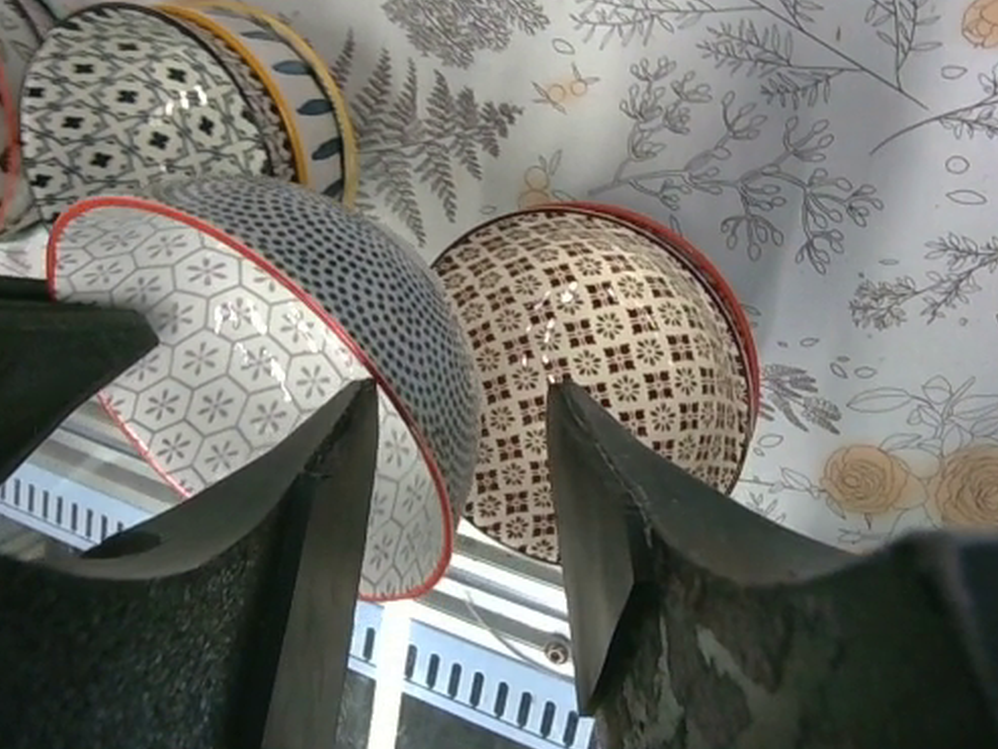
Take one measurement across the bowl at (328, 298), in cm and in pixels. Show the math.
Actual size: about 10.9 cm
Edges: (52, 230), (473, 469)
Apparent size = sqrt((473 - 52)^2 + (469 - 230)^2) = 484 px
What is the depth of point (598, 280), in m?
0.223
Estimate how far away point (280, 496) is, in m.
0.087
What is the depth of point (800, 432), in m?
0.295
